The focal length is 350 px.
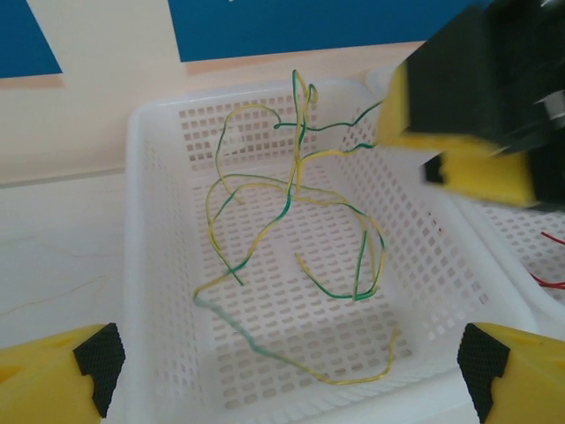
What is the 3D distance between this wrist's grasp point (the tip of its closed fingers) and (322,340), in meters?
0.239

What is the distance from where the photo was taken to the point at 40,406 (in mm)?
66

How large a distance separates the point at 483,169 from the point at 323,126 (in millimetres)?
265

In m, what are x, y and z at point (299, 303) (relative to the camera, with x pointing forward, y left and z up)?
(0.337, -0.016, -0.089)

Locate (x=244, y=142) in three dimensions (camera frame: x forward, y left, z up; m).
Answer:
(0.428, 0.048, 0.085)

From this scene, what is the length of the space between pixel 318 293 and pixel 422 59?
0.245 m

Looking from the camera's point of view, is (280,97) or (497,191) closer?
(497,191)

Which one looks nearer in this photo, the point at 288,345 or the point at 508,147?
the point at 508,147

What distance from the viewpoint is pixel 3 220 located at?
39.9cm

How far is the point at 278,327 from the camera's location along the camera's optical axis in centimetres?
32.2

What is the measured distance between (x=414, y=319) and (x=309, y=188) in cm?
19.0

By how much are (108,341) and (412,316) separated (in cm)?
29.5

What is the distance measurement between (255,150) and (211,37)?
0.446 feet

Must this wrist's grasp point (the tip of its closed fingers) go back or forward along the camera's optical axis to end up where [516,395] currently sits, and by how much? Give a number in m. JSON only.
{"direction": "back", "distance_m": 0.022}

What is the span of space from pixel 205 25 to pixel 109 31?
96 millimetres

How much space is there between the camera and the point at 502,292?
0.798 feet

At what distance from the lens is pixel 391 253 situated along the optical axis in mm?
351

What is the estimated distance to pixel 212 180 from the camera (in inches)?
17.05

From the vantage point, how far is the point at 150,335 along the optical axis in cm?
22.1

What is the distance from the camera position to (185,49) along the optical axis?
0.375 m

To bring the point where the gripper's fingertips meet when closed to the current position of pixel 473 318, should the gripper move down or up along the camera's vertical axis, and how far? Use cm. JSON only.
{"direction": "down", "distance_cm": 4.6}

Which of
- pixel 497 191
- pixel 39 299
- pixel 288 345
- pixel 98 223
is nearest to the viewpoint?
pixel 497 191

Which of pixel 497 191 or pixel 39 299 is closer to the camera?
pixel 497 191

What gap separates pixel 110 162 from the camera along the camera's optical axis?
460 millimetres

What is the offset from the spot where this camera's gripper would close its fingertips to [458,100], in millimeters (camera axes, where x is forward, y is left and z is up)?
(40, -67, 78)

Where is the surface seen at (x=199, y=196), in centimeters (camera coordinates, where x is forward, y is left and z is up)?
(41.7, 10.1, 1.8)

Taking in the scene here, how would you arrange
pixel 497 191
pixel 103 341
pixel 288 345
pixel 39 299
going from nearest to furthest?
1. pixel 103 341
2. pixel 497 191
3. pixel 288 345
4. pixel 39 299
